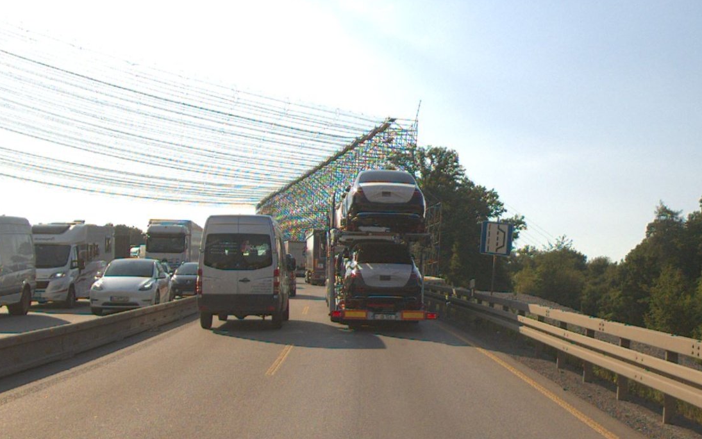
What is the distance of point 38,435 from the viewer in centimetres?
943

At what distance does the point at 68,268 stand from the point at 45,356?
18.9m

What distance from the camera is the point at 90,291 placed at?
119 feet

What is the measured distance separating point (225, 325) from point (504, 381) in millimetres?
13050

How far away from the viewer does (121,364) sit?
52.0 feet

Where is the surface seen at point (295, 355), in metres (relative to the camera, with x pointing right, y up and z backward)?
(-0.94, -2.21, -17.64)

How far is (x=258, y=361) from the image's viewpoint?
647 inches

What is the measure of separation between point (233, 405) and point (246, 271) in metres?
12.6

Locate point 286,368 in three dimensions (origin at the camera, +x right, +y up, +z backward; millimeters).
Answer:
(-956, -2117, -15358)

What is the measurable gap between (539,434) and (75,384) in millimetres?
6417

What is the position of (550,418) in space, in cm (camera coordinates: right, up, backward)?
(207, -197, -1061)

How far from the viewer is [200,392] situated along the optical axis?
41.2 feet

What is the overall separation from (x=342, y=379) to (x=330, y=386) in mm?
768

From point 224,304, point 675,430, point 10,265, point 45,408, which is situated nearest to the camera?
point 675,430

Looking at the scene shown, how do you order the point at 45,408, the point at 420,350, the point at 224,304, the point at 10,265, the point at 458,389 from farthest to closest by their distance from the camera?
the point at 10,265 → the point at 224,304 → the point at 420,350 → the point at 458,389 → the point at 45,408

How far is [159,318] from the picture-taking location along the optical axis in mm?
25176

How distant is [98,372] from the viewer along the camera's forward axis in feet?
48.2

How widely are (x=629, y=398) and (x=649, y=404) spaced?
416 mm

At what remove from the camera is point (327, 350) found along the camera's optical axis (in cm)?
1845

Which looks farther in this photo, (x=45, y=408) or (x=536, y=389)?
(x=536, y=389)

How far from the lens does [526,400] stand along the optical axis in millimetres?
12157

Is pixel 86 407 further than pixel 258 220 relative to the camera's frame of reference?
No

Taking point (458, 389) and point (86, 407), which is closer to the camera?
point (86, 407)
